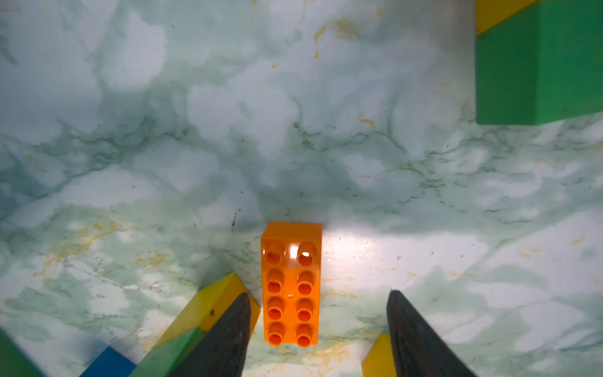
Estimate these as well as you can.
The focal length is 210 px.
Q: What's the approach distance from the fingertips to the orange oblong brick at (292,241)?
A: 0.020 meters.
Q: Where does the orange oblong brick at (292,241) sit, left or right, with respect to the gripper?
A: Left.
